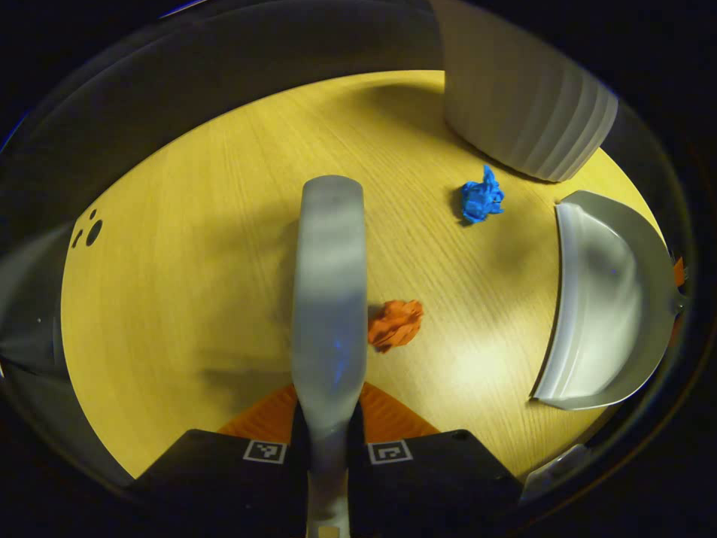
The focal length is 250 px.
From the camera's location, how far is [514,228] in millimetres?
181

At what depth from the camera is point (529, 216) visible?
0.615 ft

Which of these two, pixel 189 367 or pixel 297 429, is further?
pixel 189 367

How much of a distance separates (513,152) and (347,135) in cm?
17.2

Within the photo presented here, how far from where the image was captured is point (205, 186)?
211 millimetres

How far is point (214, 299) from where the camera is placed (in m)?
0.162

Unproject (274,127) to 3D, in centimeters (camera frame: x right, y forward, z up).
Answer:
(-9.5, 24.7, 20.0)

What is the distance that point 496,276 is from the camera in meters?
0.164

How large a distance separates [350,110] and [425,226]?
0.213 meters

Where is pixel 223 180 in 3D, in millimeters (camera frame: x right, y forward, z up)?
(-134, 212, 105)

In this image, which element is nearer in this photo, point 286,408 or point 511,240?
point 286,408

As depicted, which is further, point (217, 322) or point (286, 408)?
point (217, 322)

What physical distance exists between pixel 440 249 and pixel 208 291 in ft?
0.582

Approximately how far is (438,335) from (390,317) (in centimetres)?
4.1

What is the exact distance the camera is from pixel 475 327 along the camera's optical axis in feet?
0.496

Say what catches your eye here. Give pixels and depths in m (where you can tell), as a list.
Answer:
- orange scrap (396, 324): 0.136 m
- dustpan (603, 299)
- bin (521, 111)
- worktop (181, 299): 0.162 m

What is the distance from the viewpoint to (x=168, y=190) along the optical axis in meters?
0.216

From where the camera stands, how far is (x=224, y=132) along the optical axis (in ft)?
0.848
